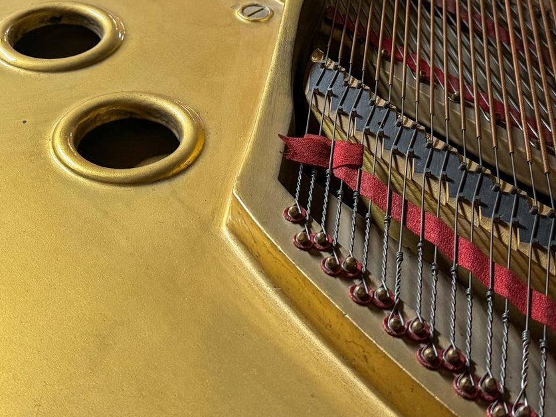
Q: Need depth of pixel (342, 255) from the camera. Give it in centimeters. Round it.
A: 59 centimeters
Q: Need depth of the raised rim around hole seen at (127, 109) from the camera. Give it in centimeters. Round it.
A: 69 centimeters
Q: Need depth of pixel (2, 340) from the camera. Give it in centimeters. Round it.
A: 57 centimeters
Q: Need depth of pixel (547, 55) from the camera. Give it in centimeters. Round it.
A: 73 centimeters
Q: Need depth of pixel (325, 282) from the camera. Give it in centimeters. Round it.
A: 57 centimeters
